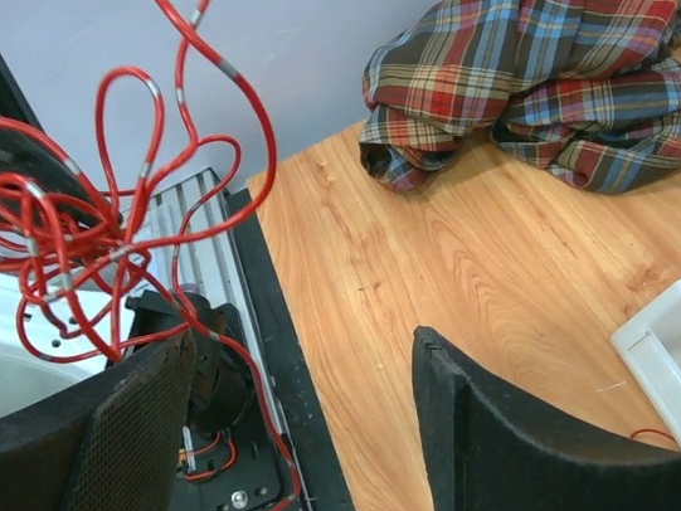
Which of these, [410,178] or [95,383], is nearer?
[95,383]

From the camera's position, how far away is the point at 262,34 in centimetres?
57.4

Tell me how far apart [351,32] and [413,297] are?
0.310 meters

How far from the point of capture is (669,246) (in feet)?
1.456

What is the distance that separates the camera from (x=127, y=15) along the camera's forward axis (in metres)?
0.520

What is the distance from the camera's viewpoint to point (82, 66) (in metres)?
0.541

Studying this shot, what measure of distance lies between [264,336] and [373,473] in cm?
17.8

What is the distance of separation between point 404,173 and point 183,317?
0.834 feet

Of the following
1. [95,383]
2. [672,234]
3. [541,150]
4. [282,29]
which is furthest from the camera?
[282,29]

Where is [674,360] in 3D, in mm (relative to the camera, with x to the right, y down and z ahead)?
(241, 76, 394)

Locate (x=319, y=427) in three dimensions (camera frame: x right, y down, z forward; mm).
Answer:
(-19, 148, 461)

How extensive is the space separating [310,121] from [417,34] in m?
0.193

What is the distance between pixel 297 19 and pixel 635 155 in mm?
354

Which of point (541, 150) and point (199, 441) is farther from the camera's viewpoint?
point (541, 150)

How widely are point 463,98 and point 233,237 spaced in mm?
299

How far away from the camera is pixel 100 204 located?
4.28 inches

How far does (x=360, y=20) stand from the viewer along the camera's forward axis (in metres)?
0.595

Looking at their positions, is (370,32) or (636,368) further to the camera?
(370,32)

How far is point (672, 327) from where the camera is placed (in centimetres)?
38.1

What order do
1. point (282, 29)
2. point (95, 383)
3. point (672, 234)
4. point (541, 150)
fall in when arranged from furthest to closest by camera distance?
point (282, 29) > point (541, 150) > point (672, 234) > point (95, 383)

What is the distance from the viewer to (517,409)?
0.288ft

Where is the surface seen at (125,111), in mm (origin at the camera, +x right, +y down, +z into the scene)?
(-238, -159, 592)

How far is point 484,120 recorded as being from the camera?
0.493 meters
